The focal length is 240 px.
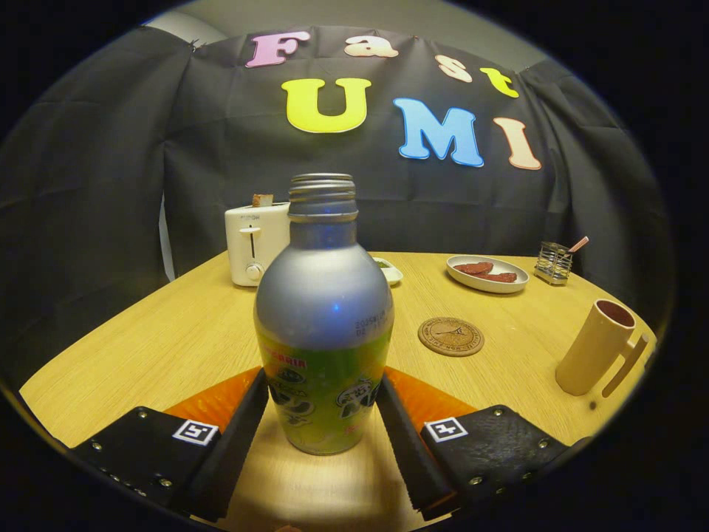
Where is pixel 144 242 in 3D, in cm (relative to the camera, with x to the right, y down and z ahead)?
(-66.9, -9.8, 56.1)

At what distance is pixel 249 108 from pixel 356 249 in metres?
0.844

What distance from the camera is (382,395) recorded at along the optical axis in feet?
0.387

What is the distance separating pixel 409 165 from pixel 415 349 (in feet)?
2.179

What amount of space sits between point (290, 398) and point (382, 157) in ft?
2.509

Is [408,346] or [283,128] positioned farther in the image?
[283,128]

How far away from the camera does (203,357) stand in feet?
0.696

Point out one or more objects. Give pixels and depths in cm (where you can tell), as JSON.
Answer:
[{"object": "bottle", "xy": [322, 295], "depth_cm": 8.6}, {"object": "coaster", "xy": [450, 336], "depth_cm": 26.9}, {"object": "cup", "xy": [594, 346]}, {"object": "table", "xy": [173, 339], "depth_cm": 23.5}]

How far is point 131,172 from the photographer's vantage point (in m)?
0.455

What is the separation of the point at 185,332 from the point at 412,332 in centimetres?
30.0

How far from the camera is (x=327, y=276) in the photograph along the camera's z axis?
8.9 centimetres

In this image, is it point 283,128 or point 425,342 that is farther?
point 283,128

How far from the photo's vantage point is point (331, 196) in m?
0.089

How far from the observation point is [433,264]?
1.816 ft

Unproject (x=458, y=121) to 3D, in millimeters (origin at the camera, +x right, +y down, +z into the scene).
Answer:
(405, -604, 674)

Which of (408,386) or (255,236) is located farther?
(255,236)

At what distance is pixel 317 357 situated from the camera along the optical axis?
86 millimetres

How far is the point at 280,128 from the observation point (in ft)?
2.064
